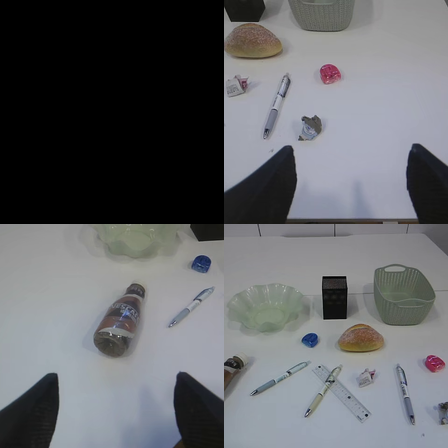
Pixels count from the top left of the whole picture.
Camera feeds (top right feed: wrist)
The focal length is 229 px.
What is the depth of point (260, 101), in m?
0.424
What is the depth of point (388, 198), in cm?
31.7
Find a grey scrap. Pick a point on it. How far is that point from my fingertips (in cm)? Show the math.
Where the fingertips would meet: at (350, 151), depth ≈ 12.1 cm
Grey scrap: at (311, 127), depth ≈ 36.4 cm
Ahead = object depth − fingertip depth = 36.4 − 12.1 = 24.3 cm
Right of the fingertips ≈ -6.5 cm
Down from the fingertips ≈ 1.3 cm
Total distance = √(ahead² + right² + down²) = √(24.3² + (-6.5)² + 1.3²) = 25.2 cm
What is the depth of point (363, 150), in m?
0.361
